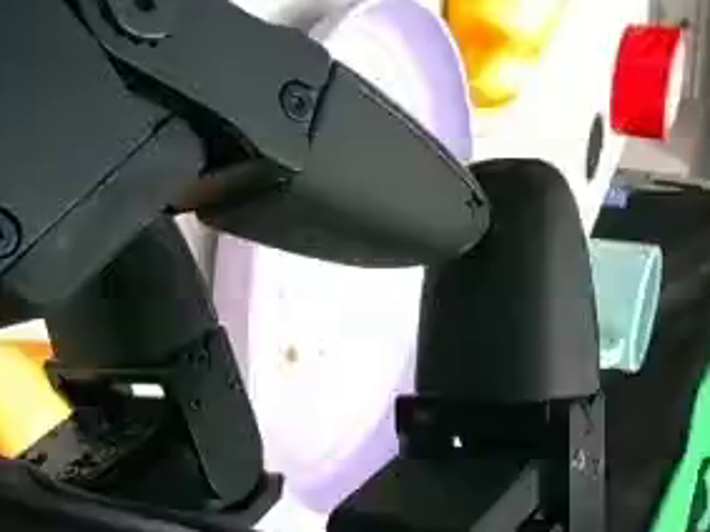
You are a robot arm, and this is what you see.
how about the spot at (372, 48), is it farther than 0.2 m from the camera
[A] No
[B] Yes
[B] Yes
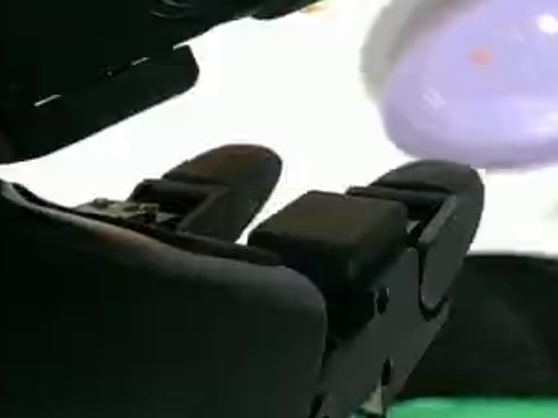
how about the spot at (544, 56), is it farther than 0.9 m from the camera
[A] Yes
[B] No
[B] No
